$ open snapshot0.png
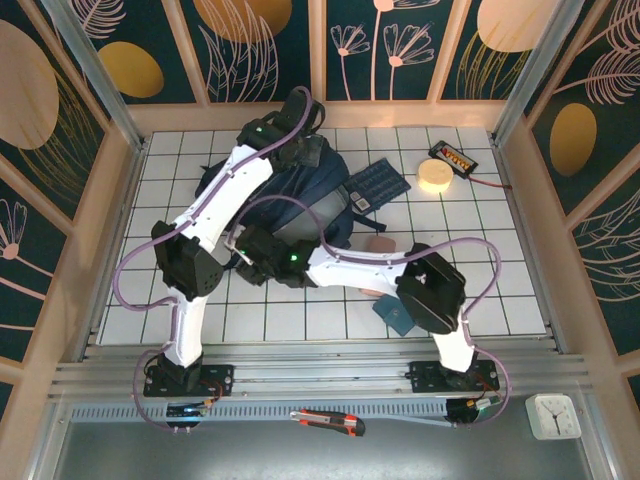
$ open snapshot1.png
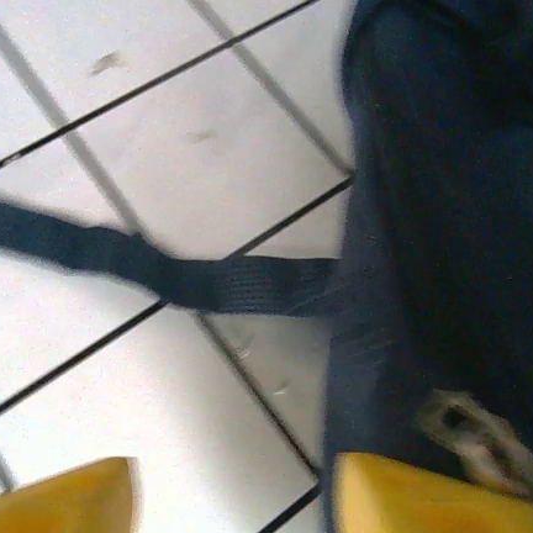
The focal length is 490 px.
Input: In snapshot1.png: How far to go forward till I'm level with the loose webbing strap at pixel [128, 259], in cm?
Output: 13.1cm
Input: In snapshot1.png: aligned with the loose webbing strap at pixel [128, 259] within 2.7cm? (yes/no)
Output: no
